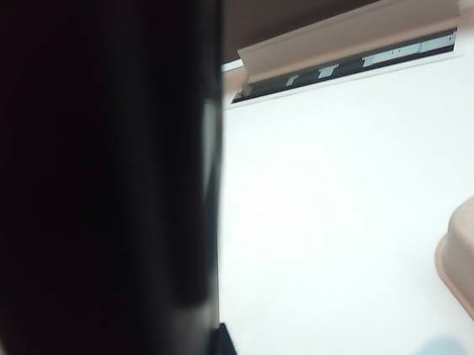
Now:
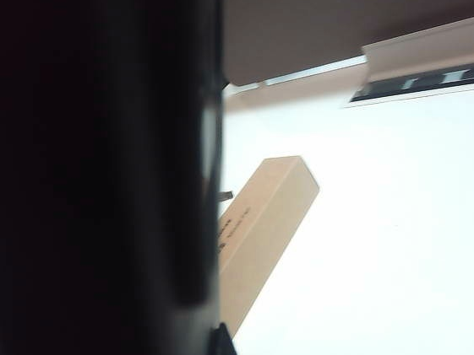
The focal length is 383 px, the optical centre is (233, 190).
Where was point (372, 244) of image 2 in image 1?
[241, 236]
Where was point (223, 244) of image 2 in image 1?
hidden
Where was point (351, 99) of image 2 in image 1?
[233, 101]
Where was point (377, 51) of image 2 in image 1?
[252, 54]
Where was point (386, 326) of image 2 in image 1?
[247, 310]
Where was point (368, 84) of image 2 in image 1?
[249, 85]
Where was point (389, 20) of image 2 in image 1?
[257, 24]
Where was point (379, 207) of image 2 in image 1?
[249, 201]
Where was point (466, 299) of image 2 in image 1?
[308, 275]
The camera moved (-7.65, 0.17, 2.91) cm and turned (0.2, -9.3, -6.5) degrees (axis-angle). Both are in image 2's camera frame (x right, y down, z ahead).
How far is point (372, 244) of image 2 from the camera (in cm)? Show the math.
Same point in image 1: (241, 236)
Lens distortion: small
Corrected for the turn = (241, 236) rotated by (-0.2, 9.3, 6.5) degrees = (298, 242)
Shift in x = 298 - 372 = -74 px
Pixels from centre = 298 - 233 = 65 px
Depth = (focal length · move right - pixels from centre · move ahead) / shift = (383 · (-7.65) - 65 · 2.91) / (-74) = (-2929.95 - 189.15) / (-74) = -3119.1 / (-74) = 42.1 cm
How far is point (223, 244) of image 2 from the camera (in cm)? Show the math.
Same point in image 1: hidden, so can't triangulate
Estimated depth ≈ 45.8 cm
